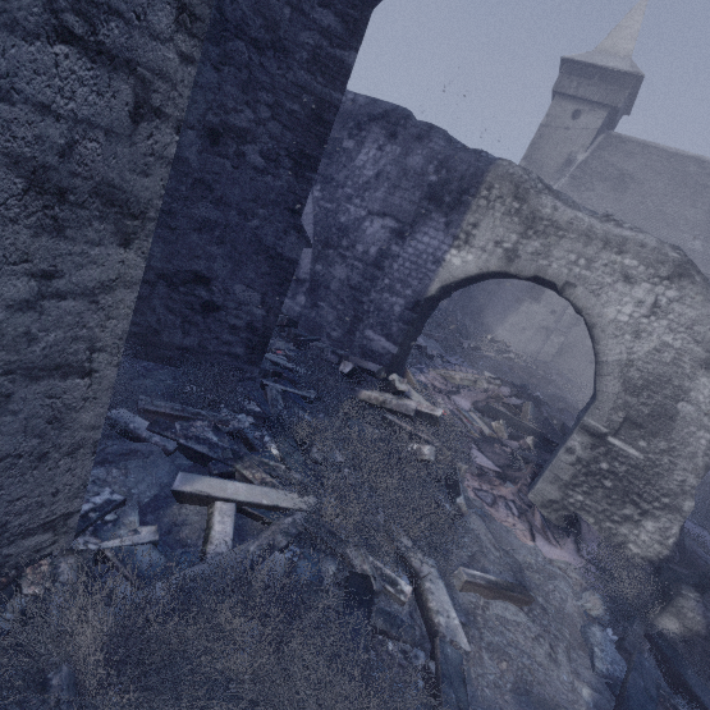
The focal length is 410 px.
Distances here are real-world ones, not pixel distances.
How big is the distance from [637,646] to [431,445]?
9.21 feet

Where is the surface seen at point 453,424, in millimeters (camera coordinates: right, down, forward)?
(1660, 1167, 6997)

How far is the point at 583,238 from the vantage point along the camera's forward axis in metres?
5.64

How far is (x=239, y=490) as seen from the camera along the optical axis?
3.53 m

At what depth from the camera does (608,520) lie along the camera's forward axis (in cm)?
554

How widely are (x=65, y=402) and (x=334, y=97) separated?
14.1ft

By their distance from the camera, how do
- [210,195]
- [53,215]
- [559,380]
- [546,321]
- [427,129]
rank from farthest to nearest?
[546,321] > [559,380] > [427,129] > [210,195] > [53,215]

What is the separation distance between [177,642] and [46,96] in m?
2.50

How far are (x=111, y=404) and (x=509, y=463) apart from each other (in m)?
6.00

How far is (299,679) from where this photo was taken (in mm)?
2361

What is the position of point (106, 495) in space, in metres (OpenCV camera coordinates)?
(-1.80, 1.02, 2.93)

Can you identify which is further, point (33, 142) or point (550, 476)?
point (550, 476)

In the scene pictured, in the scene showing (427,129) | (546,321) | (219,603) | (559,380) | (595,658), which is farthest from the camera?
(546,321)

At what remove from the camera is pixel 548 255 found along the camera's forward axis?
231 inches

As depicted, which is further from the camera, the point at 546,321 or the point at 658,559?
the point at 546,321

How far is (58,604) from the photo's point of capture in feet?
6.70

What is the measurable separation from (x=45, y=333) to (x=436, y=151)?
6.43 m

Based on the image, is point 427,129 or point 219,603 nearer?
point 219,603

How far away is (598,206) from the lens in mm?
21888

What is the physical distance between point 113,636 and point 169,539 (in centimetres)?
86

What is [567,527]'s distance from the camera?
227 inches

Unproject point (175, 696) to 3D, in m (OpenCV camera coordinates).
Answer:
(-0.86, 1.64, 1.95)

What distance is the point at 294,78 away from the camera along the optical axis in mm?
4448
